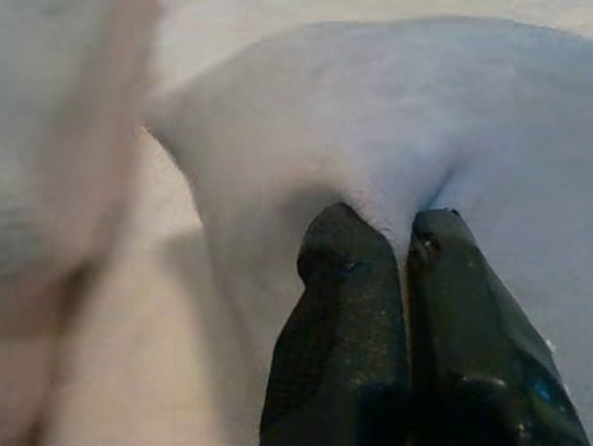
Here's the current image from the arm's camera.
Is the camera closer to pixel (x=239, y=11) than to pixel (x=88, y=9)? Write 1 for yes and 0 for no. 0
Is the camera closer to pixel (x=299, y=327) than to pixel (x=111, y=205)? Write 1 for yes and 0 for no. 1
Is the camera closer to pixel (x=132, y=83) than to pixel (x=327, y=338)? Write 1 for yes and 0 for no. 0
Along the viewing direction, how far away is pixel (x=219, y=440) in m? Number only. 0.307
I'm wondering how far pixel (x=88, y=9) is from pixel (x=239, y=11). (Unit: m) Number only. 0.314
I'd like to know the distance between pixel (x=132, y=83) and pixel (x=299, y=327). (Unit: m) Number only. 0.607
